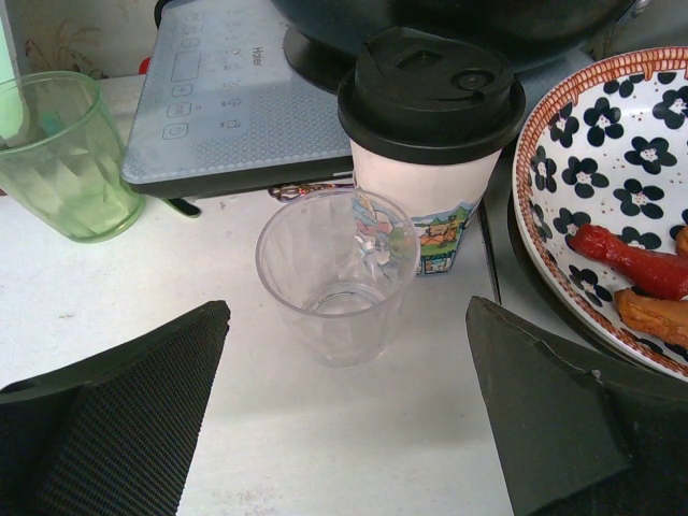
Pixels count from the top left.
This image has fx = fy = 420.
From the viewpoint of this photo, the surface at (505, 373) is 11.3 centimetres away.
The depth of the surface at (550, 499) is 8.9 centimetres.
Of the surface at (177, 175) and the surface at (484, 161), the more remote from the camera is the surface at (177, 175).
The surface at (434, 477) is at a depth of 19.9 centimetres.
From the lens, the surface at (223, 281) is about 27.2 centimetres away.
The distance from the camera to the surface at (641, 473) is 6.2 centimetres.
